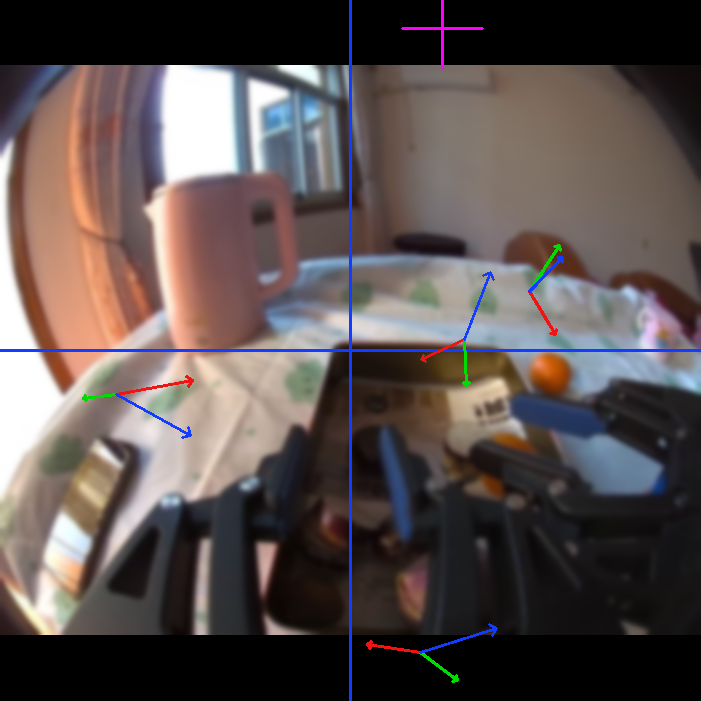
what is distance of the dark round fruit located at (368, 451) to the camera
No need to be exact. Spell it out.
Fifteen centimetres
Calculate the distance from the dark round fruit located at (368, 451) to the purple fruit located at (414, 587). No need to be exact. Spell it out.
Nine centimetres
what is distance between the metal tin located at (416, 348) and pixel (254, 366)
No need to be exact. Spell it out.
Seventeen centimetres
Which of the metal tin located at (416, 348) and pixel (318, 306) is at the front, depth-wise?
The metal tin located at (416, 348)
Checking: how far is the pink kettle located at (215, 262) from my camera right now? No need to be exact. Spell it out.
Twenty-six centimetres
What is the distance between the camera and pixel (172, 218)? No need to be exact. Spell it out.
Twenty-one centimetres
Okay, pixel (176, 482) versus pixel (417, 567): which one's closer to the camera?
Pixel (417, 567)
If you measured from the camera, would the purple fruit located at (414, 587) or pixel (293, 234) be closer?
The purple fruit located at (414, 587)
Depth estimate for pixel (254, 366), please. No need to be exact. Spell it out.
Twenty-seven centimetres
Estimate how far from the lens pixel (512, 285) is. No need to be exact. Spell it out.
Thirty-five centimetres
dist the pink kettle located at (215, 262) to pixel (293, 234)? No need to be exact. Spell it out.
Ten centimetres
